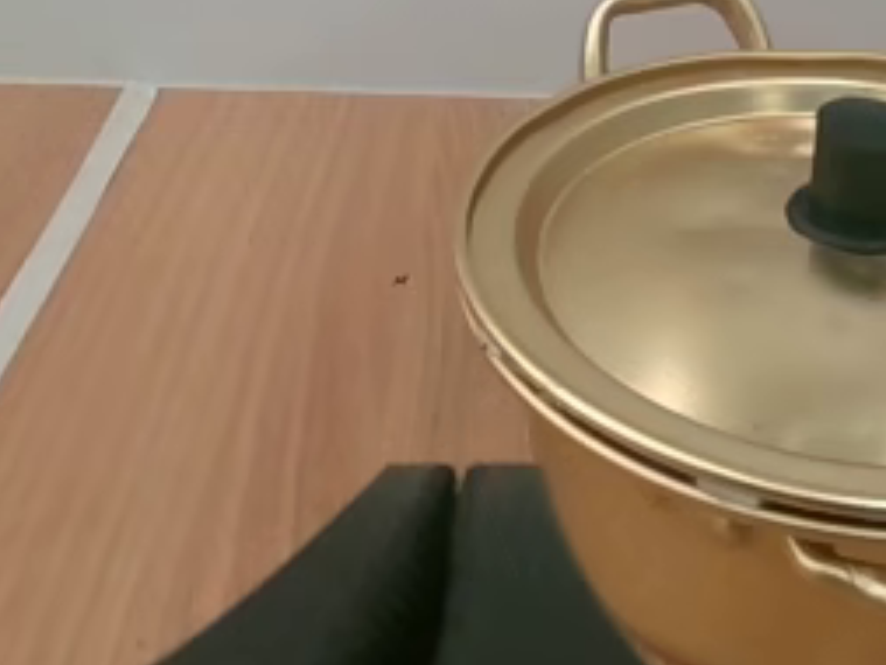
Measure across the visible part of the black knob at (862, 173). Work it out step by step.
Physical size: about 3.4 cm
Opposite edges: (842, 254), (881, 98)
Size in the image = sqrt((881 - 842)^2 + (254 - 98)^2) = 161 px
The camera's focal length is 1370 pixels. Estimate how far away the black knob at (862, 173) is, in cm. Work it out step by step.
Distance from the camera = focal length * physical size / size in the image = 1370 * 3.4 / 161 = 28.9 cm
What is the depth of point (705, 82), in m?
0.346
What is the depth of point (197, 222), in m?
0.419
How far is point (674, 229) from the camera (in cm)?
29.2
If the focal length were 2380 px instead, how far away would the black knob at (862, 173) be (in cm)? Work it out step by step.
Distance from the camera = focal length * physical size / size in the image = 2380 * 3.4 / 161 = 50.3 cm
